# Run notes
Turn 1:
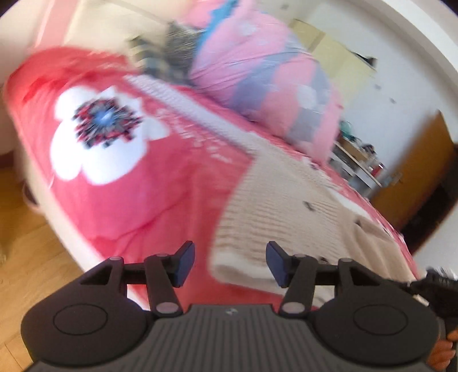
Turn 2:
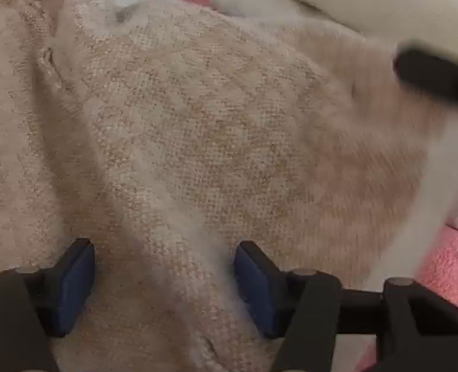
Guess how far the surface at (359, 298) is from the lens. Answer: Roughly 3.9 inches.
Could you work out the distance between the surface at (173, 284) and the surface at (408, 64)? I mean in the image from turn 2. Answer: Approximately 4.5 inches.
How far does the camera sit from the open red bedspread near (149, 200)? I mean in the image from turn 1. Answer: Looks like 9.3 inches.
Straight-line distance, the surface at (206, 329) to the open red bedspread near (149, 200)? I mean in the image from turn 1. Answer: Around 8.1 inches.
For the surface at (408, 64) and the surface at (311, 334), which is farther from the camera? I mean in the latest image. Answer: It would be the surface at (408, 64).
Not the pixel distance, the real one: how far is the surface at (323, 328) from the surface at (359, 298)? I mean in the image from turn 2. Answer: Somewhere around 0.8 inches.
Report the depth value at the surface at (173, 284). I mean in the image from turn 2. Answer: Its depth is about 5.2 inches.
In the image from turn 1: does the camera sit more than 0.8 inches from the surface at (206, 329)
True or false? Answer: true
